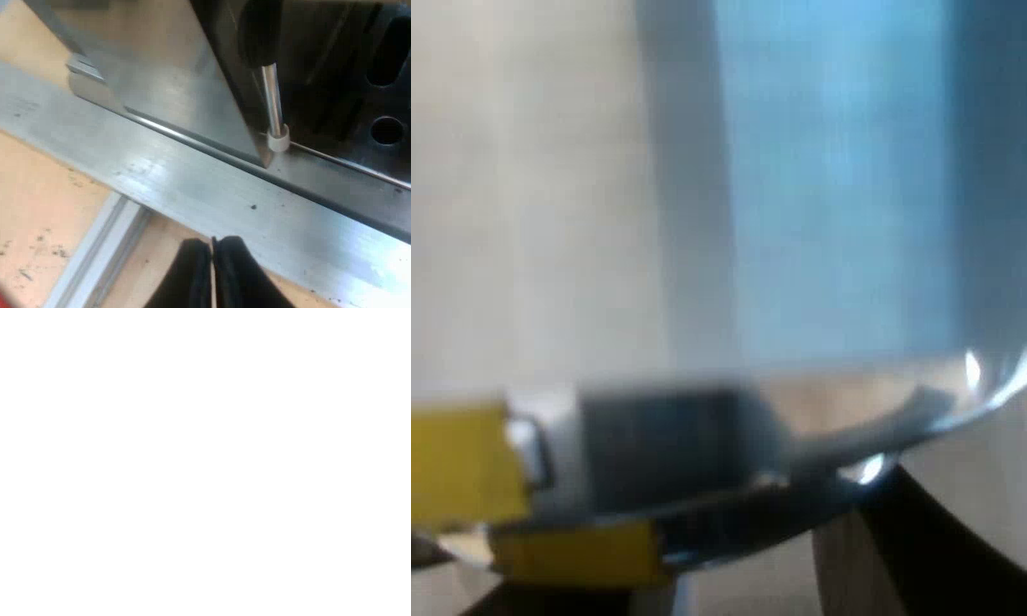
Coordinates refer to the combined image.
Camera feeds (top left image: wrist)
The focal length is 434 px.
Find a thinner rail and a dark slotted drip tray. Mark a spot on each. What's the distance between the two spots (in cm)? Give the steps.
Thinner rail: at (95, 260), depth: about 31.6 cm
Dark slotted drip tray: at (390, 67), depth: about 28.4 cm
Difference in the image plane: about 23.8 cm
Depth difference = 31.6 - 28.4 = 3.2 cm
Total distance = sqrt(difference in the image plane^2 + depth difference^2) = sqrt(23.8^2 + 3.2^2) = 24.0 cm
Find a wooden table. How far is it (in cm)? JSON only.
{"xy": [23, 203], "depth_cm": 37.0}
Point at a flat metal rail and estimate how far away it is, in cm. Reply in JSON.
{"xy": [246, 203], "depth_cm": 27.9}
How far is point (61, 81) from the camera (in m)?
0.367
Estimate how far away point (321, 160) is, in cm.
27.5
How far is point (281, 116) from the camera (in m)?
0.227
